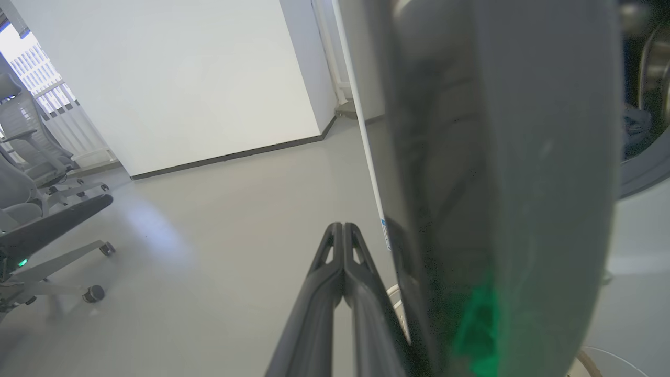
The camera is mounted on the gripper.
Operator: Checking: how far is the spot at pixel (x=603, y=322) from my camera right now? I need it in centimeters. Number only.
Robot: 28.9
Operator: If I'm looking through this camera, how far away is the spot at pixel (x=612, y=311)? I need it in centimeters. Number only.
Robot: 27.6
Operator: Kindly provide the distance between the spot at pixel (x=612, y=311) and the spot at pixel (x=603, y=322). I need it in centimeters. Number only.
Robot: 2.4
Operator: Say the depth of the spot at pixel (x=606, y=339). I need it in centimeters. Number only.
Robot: 29.4
